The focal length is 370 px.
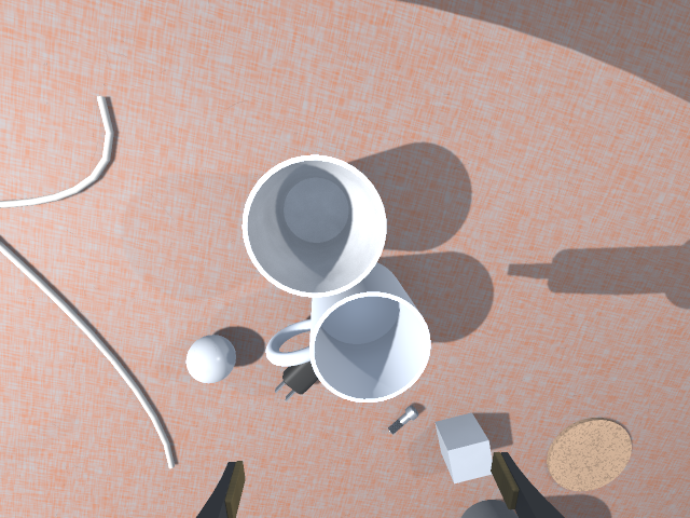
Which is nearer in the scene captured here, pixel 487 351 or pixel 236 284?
pixel 236 284

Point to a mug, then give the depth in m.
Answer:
(361, 340), 0.336 m

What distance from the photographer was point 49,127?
278 mm

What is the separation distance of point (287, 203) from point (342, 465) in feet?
0.88

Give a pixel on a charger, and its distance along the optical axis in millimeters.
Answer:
[298,379], 324 millimeters

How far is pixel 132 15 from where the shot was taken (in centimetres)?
26.4

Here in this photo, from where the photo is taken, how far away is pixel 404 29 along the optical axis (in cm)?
27.8

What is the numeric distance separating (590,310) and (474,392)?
134 mm

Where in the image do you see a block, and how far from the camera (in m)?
(464,448), 0.332 m

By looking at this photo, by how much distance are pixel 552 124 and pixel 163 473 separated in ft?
1.57

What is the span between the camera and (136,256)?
307 millimetres

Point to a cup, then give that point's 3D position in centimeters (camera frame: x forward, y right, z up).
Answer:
[314, 226], at (30.7, -2.6, 2.7)

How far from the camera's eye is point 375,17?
275mm

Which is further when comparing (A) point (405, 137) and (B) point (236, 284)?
(B) point (236, 284)

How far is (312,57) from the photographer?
0.28 metres

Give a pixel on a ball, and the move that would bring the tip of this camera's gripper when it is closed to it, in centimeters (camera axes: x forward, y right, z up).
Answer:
[210,358], offset (16.6, -11.6, -0.8)

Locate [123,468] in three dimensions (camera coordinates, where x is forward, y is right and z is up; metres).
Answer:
(0.358, -0.215, -0.204)

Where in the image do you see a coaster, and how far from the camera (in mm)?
[589,454], 387 mm

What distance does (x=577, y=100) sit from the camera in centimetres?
30.0

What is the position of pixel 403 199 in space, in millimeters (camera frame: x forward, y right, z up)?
(310, 50, 50)

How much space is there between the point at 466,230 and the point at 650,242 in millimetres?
174

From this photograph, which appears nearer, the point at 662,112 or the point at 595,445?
the point at 662,112

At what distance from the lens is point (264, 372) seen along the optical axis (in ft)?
1.12
